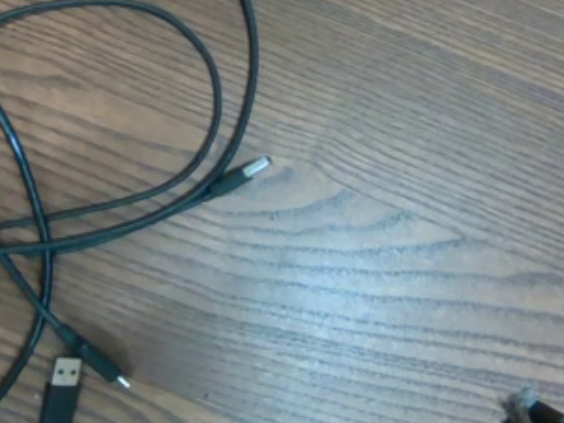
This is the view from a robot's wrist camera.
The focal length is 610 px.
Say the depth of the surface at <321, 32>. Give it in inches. 12.6
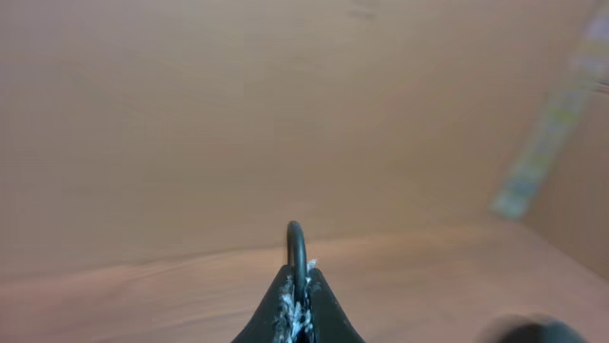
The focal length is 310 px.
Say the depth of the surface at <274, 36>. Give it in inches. 20.6
